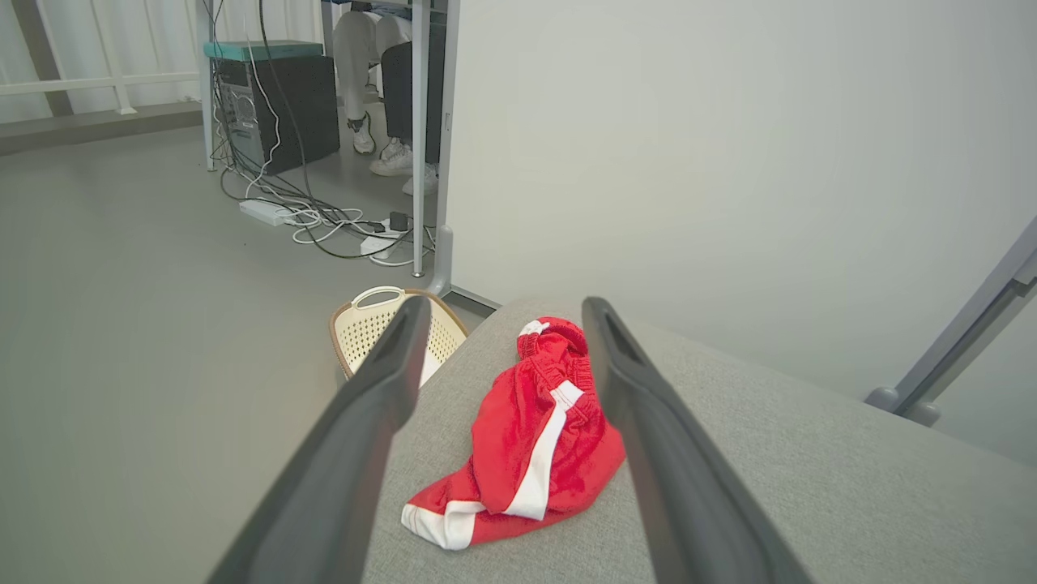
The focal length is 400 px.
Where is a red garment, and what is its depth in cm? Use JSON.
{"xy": [545, 461], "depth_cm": 29.2}
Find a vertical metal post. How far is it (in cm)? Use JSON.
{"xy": [117, 82], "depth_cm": 216.3}
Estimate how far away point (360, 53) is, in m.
2.399
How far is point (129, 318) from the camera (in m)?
1.025
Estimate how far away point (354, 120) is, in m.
2.531
